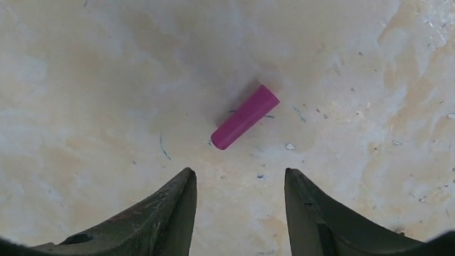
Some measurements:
> wondering how long the magenta cap is
Roughly 4.1 cm
> In this picture, how far from the camera is the magenta cap?
Roughly 16.4 cm
> The magenta cap: how wide?
Roughly 1.1 cm
